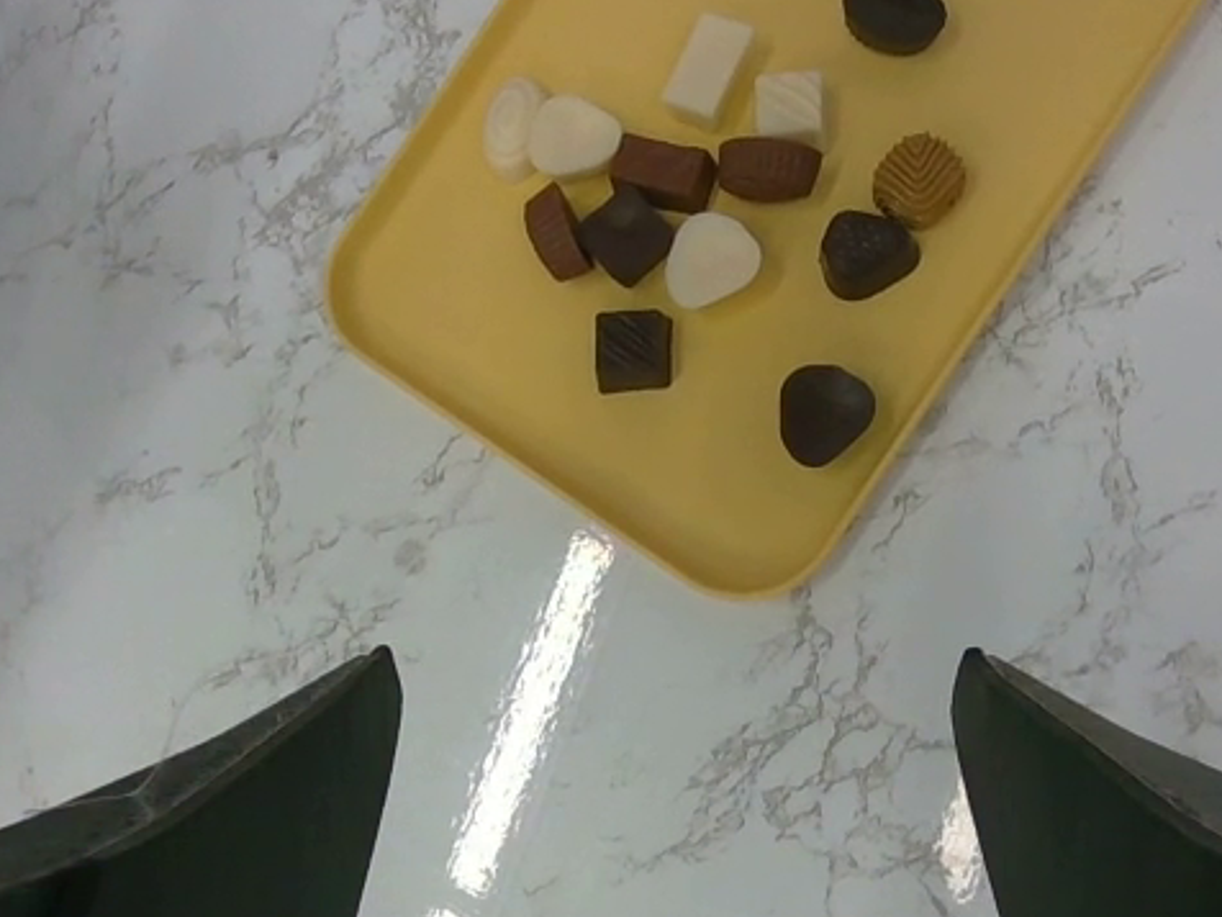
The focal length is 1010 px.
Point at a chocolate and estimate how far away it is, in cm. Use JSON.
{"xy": [627, 235], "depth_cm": 35.1}
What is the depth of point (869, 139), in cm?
35.7
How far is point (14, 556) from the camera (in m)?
0.41
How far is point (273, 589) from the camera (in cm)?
38.3
